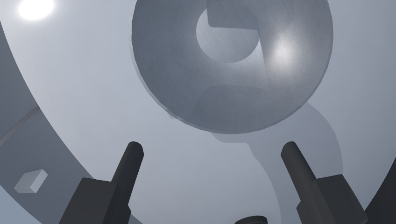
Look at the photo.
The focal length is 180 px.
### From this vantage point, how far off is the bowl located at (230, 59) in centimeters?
20.0 centimetres

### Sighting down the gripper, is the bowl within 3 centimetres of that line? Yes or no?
no

